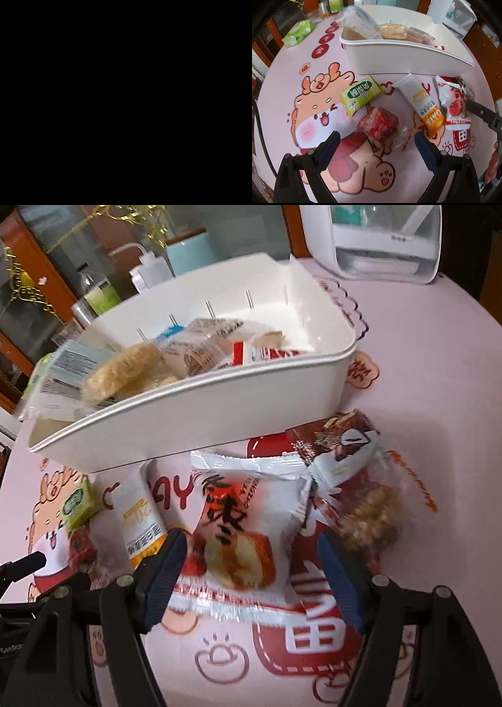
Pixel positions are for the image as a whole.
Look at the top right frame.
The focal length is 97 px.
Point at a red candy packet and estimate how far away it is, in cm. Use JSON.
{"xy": [380, 125], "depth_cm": 12.7}
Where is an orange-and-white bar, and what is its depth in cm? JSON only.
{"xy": [422, 102], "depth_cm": 15.4}
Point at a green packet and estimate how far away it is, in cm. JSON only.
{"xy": [360, 95], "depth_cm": 15.3}
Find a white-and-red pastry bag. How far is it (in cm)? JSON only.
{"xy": [453, 106], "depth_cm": 13.3}
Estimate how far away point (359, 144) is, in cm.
14.6
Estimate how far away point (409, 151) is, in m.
0.147
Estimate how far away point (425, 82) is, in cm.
19.2
